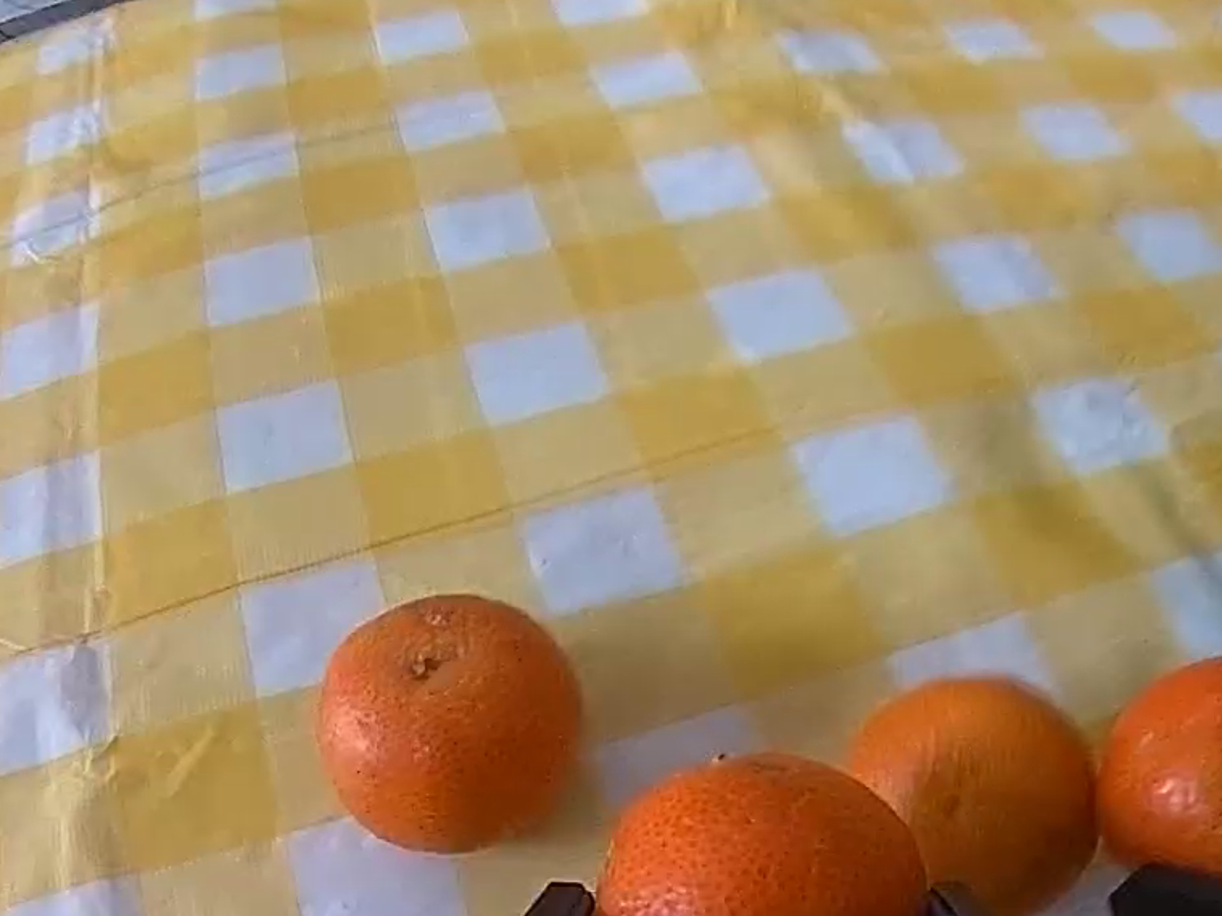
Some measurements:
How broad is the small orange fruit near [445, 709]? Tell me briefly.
0.046 metres or so.
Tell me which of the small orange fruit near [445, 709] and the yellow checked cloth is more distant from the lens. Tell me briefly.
The yellow checked cloth.
